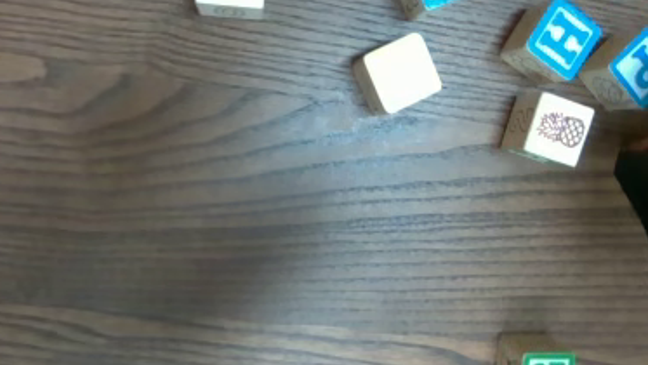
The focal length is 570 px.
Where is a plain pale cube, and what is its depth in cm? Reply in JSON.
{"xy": [400, 73], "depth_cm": 26.4}
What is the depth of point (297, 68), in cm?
28.8
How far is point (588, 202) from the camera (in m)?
0.32
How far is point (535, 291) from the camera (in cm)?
32.2
